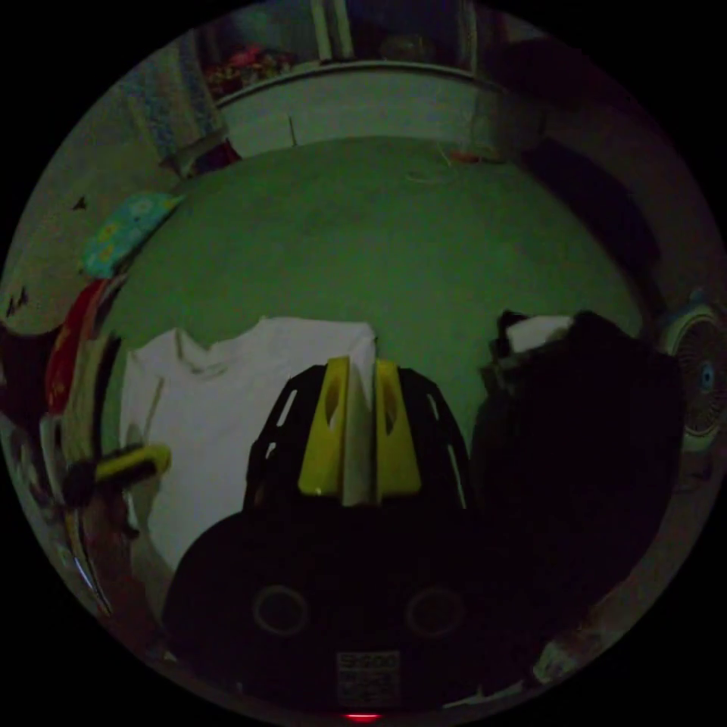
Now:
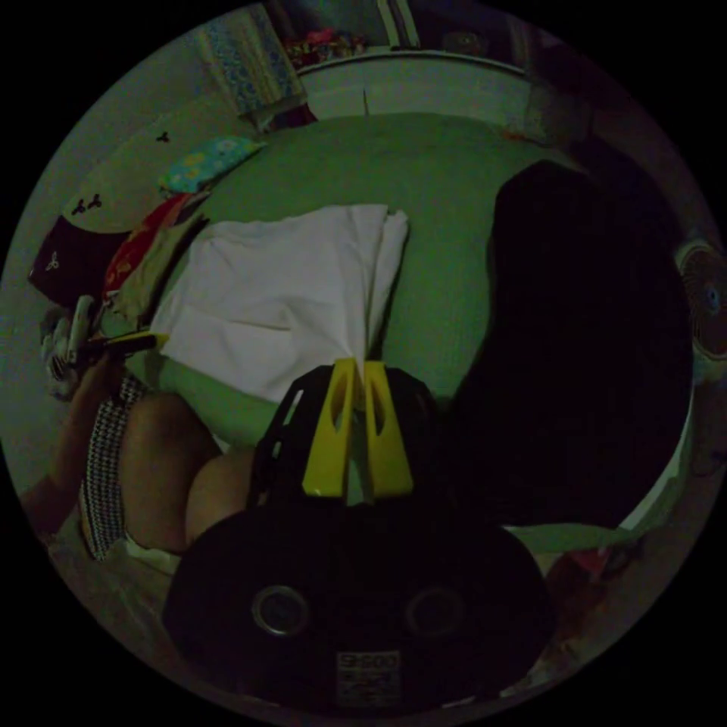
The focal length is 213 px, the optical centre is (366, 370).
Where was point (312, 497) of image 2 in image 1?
on the gripper
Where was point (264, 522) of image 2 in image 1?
on the gripper
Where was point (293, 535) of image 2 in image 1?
on the gripper
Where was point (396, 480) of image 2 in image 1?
on the gripper
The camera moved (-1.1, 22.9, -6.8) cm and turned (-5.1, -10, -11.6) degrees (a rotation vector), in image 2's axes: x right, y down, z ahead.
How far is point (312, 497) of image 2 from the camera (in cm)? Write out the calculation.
In image 1: it moves with the camera, so can't triangulate
Depth by eye ≈ 5.7 cm
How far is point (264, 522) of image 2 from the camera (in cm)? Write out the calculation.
In image 1: it moves with the camera, so can't triangulate
Depth by eye ≈ 4.5 cm
